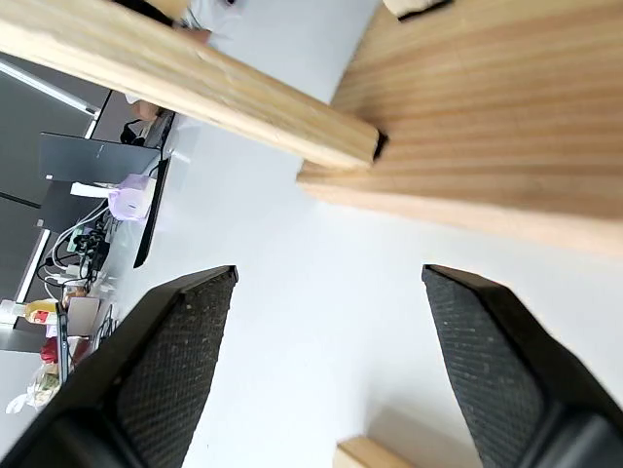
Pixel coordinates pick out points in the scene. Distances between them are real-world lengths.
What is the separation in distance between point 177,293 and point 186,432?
3.2 cm

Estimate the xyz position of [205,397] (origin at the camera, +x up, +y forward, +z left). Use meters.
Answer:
(-0.038, 0.079, 0.031)

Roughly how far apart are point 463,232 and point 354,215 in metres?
0.068

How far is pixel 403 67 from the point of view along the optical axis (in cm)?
16.1

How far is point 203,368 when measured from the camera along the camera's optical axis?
76mm

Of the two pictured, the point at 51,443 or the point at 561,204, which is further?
the point at 561,204

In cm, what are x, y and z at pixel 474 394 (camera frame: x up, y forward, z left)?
(-3.3, 6.9, -3.6)

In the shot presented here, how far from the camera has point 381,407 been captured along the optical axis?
0.130 meters

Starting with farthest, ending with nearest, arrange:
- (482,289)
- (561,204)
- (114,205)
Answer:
(114,205), (561,204), (482,289)

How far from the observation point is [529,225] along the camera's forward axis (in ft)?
0.333

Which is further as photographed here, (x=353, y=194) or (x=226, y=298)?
(x=353, y=194)

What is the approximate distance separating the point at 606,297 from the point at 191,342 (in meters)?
0.118

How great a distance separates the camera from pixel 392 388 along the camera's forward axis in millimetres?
128

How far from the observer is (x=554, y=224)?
0.094 m

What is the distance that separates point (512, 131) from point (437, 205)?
3.5 cm

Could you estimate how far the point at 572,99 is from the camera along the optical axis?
0.095 metres

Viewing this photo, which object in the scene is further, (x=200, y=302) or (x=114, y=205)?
(x=114, y=205)

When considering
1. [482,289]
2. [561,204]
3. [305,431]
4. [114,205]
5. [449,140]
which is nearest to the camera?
[482,289]

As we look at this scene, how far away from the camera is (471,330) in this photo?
69 millimetres

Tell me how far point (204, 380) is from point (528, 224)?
11.2 cm

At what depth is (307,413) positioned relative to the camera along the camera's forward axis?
159 millimetres

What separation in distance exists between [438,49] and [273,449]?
0.230 m

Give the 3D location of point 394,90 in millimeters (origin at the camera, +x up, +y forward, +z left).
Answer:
(88, 160, -40)
